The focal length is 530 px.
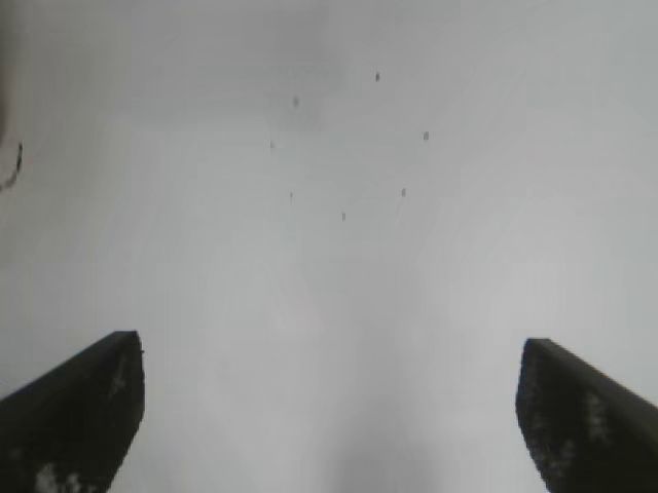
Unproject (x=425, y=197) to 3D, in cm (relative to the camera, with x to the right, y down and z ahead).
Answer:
(5.3, -2.2, 30.3)

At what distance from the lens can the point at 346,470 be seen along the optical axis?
34.0cm

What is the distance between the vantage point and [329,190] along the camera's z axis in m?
0.307

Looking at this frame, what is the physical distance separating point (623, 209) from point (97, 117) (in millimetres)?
304

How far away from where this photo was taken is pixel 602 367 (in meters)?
0.313

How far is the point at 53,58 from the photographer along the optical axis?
30.7 cm

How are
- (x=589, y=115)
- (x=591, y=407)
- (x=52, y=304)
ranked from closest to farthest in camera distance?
(x=591, y=407) < (x=589, y=115) < (x=52, y=304)

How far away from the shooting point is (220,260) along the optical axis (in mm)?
321

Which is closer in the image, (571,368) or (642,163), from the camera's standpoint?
(571,368)

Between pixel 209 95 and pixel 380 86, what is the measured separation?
0.320ft

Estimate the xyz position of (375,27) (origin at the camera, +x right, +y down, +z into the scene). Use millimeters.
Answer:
(23, -113, 287)

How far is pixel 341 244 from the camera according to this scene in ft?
1.025

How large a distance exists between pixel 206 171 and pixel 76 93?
8.7 cm

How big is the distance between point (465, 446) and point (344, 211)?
165 mm

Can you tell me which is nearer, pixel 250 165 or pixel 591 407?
pixel 591 407

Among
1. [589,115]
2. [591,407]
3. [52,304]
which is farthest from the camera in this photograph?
[52,304]

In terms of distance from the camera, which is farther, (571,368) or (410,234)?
(410,234)

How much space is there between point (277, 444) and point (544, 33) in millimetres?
289

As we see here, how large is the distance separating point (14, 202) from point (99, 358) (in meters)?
0.273

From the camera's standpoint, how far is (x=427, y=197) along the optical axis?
30.3cm

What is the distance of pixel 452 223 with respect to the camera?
304 millimetres

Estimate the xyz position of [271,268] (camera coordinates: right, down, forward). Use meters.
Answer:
(-0.037, 0.020, 0.319)

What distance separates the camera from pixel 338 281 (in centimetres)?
31.7
